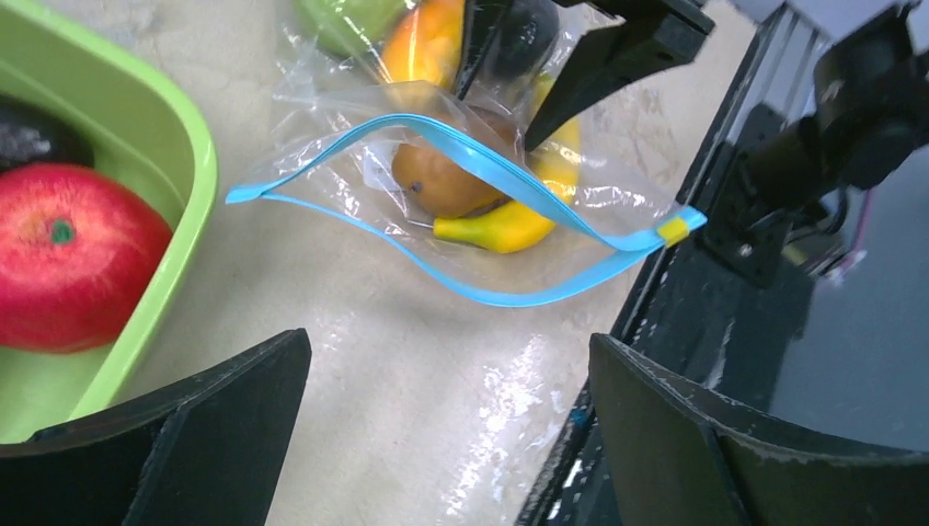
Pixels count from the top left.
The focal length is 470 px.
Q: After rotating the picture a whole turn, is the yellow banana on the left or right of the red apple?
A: Right.
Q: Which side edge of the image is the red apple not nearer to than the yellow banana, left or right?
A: Right.
